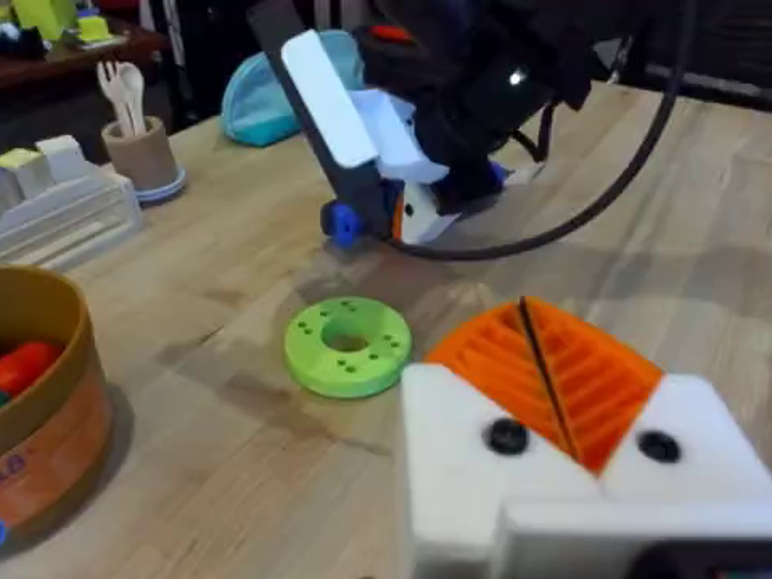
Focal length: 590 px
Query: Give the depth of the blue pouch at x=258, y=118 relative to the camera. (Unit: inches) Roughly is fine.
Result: 27 inches.
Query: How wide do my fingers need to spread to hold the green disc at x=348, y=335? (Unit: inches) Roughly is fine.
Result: 3 inches.
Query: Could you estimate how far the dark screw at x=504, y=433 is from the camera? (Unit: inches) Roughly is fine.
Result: 4 inches.
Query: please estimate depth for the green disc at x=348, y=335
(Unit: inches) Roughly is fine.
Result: 17 inches.
